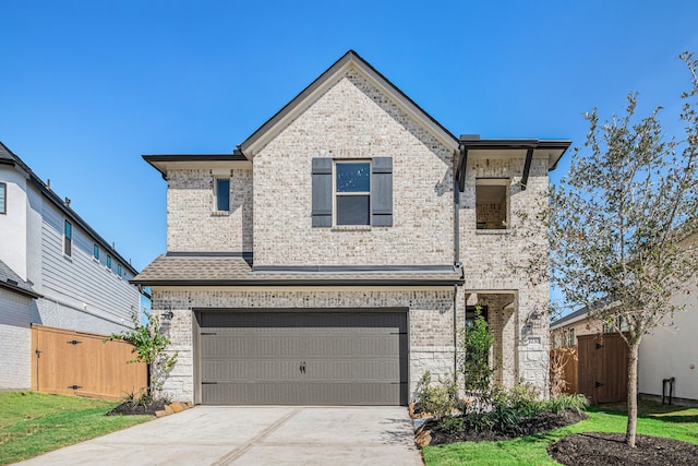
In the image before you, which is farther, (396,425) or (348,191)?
(348,191)

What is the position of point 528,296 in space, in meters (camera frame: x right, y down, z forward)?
(4.45, 1.57, 13.65)

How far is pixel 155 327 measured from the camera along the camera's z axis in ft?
43.9

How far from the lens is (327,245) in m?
13.7

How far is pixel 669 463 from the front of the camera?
22.7 feet

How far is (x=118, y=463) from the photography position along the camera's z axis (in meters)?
7.77

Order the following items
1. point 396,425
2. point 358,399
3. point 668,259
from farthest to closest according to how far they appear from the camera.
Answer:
1. point 358,399
2. point 396,425
3. point 668,259

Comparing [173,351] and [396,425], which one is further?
[173,351]

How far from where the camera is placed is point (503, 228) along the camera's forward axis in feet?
50.5

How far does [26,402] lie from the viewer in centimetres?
1399

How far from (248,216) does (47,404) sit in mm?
6986

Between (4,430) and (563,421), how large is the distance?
1023 cm

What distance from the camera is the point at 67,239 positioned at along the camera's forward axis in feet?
70.6

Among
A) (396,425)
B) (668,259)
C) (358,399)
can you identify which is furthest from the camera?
(358,399)

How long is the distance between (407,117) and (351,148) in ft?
5.31

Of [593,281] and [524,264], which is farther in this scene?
[524,264]

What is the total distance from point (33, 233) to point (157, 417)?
975 cm

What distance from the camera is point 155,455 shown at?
816 centimetres

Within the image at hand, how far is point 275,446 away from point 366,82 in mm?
9130

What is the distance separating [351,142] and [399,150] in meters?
1.23

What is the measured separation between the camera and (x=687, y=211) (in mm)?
7301

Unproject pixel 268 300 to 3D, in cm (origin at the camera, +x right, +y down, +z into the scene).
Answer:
(-197, 166, 1352)

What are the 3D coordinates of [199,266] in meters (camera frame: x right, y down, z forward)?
(-3.78, 0.85, 13.89)
